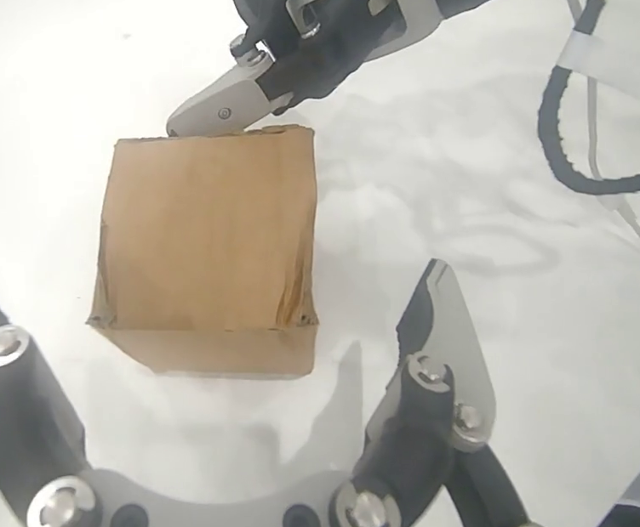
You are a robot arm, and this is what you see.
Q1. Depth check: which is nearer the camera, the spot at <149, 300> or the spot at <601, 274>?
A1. the spot at <149, 300>

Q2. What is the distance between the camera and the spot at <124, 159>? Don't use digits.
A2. one hundred forty-three millimetres

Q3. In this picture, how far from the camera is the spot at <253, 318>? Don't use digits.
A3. one hundred thirty-one millimetres

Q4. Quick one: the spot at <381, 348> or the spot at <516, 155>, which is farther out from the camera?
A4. the spot at <516, 155>

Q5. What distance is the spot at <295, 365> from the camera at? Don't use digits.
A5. one hundred eighty-two millimetres

